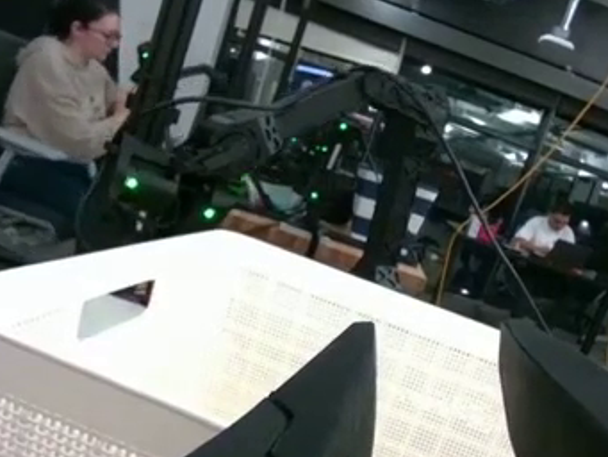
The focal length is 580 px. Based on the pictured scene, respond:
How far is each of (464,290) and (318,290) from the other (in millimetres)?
3203

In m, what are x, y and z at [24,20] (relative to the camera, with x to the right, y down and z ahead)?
(-1.449, -1.087, 3.378)

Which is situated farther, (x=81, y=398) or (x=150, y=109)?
(x=150, y=109)

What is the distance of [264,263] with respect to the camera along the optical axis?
19.57 inches

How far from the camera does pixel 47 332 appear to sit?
0.307m

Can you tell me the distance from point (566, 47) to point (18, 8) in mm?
3337

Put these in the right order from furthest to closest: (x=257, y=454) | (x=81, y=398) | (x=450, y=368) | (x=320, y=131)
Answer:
1. (x=320, y=131)
2. (x=450, y=368)
3. (x=81, y=398)
4. (x=257, y=454)

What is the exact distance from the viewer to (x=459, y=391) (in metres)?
0.451

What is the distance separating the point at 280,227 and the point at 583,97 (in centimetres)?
313.5

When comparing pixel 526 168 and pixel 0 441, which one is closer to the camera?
pixel 0 441

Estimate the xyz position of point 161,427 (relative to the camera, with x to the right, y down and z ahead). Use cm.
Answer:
(-5.1, 7.2, 21.9)

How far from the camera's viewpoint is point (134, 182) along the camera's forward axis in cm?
60.4

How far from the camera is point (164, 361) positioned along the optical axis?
0.435m

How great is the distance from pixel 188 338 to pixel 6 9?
11.453 ft

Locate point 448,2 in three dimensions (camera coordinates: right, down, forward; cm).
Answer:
(101.8, -158.4, 406.9)

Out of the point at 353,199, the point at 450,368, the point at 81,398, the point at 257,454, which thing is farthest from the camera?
the point at 353,199

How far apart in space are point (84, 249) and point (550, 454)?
630 mm

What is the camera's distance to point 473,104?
409.6cm

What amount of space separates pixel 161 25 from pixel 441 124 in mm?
351

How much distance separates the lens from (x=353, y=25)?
4.196m

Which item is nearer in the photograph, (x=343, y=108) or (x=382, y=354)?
(x=382, y=354)

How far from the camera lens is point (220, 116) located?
0.628 meters

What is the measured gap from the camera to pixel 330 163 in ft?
6.144
